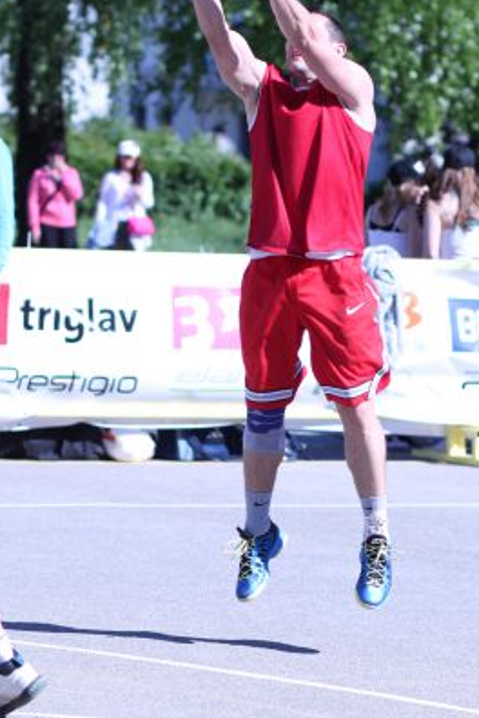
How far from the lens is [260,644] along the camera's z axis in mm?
8087

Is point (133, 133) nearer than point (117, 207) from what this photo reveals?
No

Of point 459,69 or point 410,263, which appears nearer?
point 410,263

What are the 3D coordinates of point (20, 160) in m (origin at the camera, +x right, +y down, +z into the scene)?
(-2.63, -2.39, 27.31)

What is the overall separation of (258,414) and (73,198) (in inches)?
564

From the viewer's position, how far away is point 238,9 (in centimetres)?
2607

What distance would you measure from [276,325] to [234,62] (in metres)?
0.97

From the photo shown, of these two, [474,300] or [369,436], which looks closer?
[369,436]

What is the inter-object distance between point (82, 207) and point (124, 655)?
35428 mm

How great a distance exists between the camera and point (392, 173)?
16374 millimetres

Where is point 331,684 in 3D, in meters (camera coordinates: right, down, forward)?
(0.30, 1.05, 7.36)

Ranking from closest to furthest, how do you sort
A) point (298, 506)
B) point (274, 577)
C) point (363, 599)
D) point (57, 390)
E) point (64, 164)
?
point (363, 599)
point (274, 577)
point (298, 506)
point (57, 390)
point (64, 164)

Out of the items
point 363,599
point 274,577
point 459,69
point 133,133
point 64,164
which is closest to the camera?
point 363,599

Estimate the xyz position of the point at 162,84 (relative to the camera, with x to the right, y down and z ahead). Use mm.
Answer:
(-963, -3432, 28372)

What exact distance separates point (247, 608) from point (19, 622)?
1001 millimetres

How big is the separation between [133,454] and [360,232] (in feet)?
21.5

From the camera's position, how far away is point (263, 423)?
852 centimetres

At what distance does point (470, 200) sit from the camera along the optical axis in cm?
1610

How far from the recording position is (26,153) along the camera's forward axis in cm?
2721

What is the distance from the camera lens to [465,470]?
14.8 metres

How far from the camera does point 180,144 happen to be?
1920 inches

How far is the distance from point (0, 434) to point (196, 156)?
3316 centimetres

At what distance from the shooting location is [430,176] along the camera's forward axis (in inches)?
645
